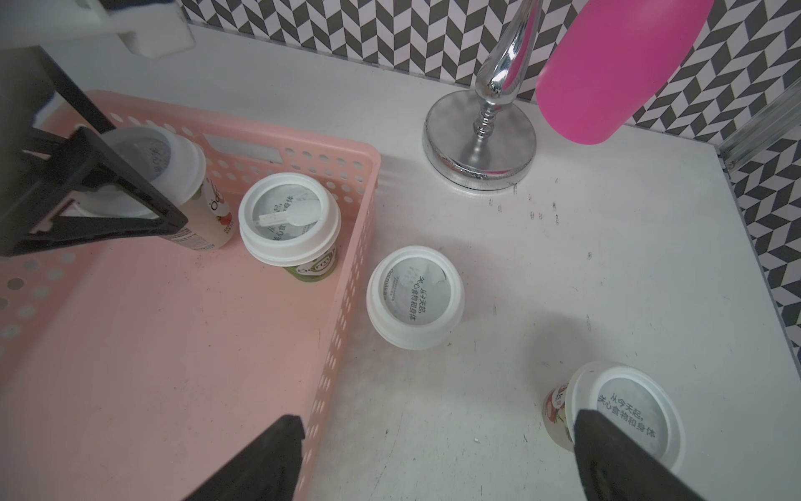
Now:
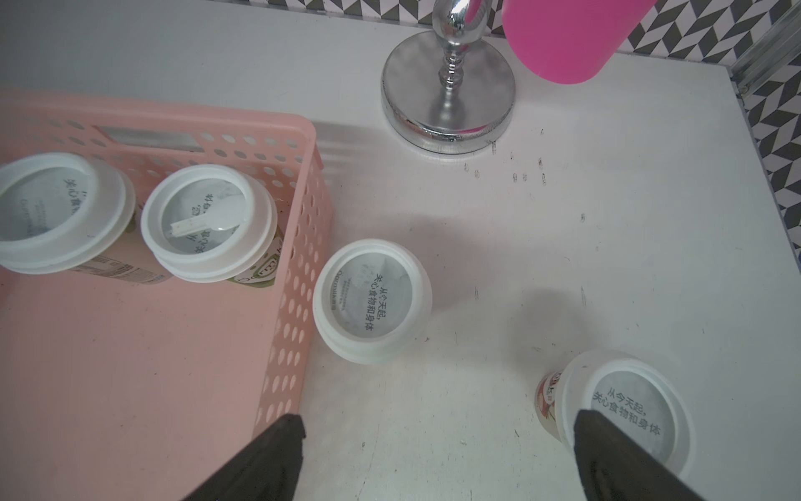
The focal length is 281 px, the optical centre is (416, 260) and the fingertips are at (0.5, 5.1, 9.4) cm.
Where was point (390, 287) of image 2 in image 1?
[428, 290]
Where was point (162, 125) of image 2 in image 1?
[254, 138]
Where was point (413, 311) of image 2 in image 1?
[451, 308]
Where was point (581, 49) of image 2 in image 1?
[596, 119]
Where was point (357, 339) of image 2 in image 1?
[404, 324]
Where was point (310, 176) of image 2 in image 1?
[371, 192]
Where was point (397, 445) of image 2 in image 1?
[417, 436]
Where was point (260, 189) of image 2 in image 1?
[331, 197]
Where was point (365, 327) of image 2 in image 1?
[409, 317]
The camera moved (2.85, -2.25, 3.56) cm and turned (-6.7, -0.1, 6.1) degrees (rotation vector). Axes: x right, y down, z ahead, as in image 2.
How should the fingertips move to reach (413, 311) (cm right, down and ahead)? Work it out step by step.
In image 1: (451, 308)
Lens distortion: small
Without the rotation = (451, 308) rotated by (6.7, 0.1, -6.1) degrees = (454, 271)
Shift in x = 454 - 413 = 41 px
Pixels from centre = 454 - 416 = 38 px
Depth = (focal length * move right - pixels from centre * move ahead) / shift = (281 * 2.85 - 38 * 3.56) / 41 = (800.85 - 135.28) / 41 = 665.57 / 41 = 16.2 cm
Right of the camera ~ -0.2 cm
Down from the camera ~ 2.7 cm
Offset = (right, down, depth) - fingertips = (-0.2, 2.7, 16.2) - (0.5, 5.1, 9.4) = (-0.7, -2.4, 6.8) cm
Is that point where the fingertips would close? no
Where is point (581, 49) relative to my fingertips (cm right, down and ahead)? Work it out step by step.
In image 1: (596, 119)
Lens distortion: small
Without the rotation = (596, 119) rotated by (6.7, 0.1, -6.1) degrees = (591, 54)
Shift in x = 591 - 581 = 10 px
Pixels from centre = 591 - 416 = 175 px
Depth = (focal length * move right - pixels from centre * move ahead) / shift = (281 * 2.85 - 175 * 3.56) / 10 = (800.85 - 623) / 10 = 177.85 / 10 = 17.8 cm
Right of the camera ~ 10.4 cm
Down from the camera ~ -12.5 cm
Offset = (right, down, depth) - fingertips = (10.4, -12.5, 17.8) - (0.5, 5.1, 9.4) = (9.9, -17.6, 8.4) cm
Is that point where the fingertips would close? no
